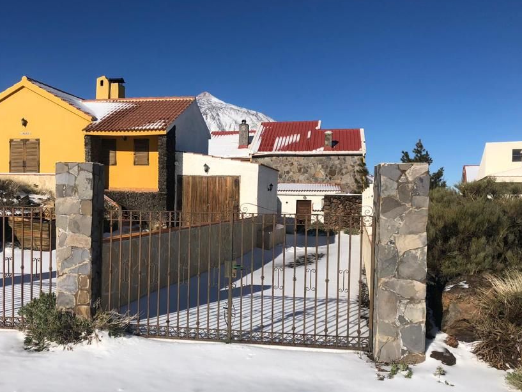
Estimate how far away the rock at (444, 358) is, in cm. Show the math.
Edges: (431, 351), (456, 363)
Real size ≈ 33.9 cm
Apparent size = √((456 - 431)² + (363 - 351)²) = 28 px
Focal length ≈ 460 px
Distance from the camera = focal length · real size / apparent size = 460 · 33.9 / 28 = 556.9 cm
